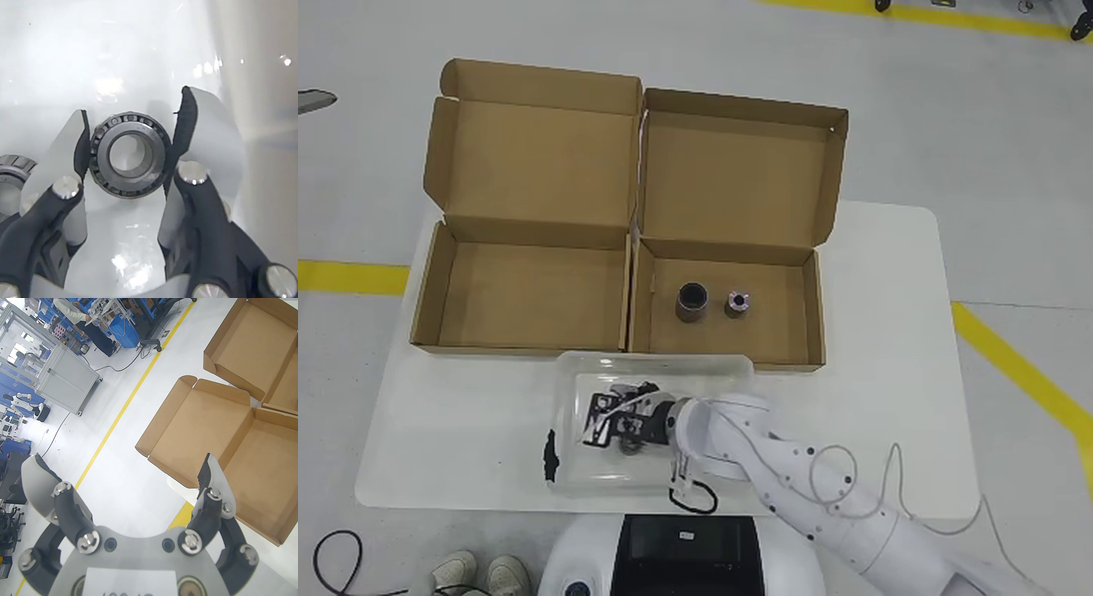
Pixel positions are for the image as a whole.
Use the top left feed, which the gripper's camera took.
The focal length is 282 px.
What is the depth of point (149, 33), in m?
0.139
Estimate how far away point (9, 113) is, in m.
0.133
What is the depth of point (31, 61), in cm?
13.4
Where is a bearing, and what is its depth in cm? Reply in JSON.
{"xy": [133, 165], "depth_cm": 13.1}
